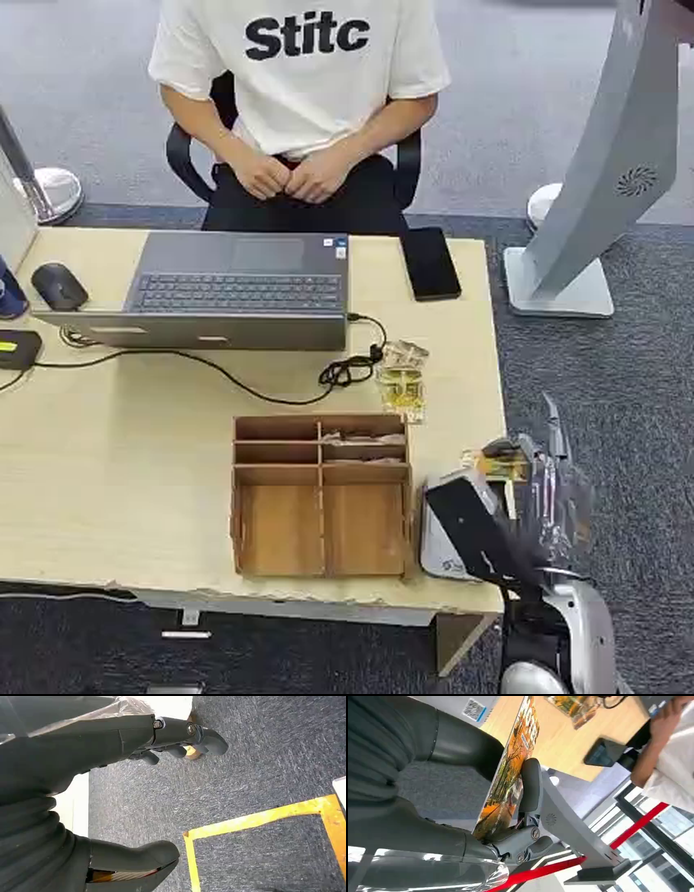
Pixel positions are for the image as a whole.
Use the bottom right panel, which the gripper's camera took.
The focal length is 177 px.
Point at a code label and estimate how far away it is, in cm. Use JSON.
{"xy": [471, 708], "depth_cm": 21.2}
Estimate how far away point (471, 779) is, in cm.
125.3
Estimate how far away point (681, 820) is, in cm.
271.1
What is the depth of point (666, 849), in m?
2.679
